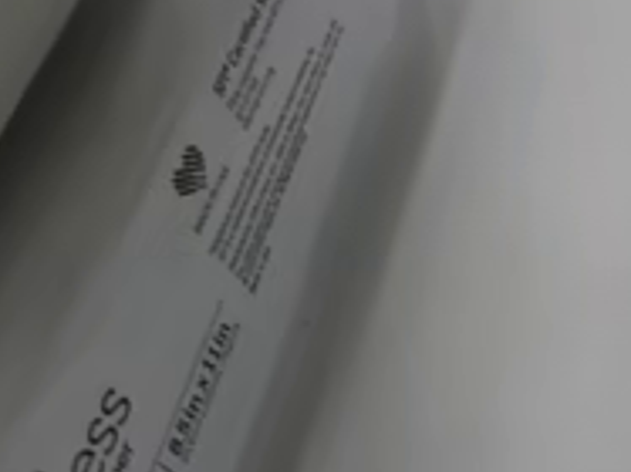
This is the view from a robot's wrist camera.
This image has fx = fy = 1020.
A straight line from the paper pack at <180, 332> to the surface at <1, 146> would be 44 millimetres long.
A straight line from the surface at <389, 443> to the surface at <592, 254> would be 46 millimetres long.
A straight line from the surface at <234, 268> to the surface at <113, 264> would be 28 millimetres long.
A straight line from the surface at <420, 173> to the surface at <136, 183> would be 67 millimetres long.
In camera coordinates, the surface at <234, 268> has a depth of 170 millimetres.
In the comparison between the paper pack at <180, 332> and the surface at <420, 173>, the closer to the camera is the paper pack at <180, 332>.
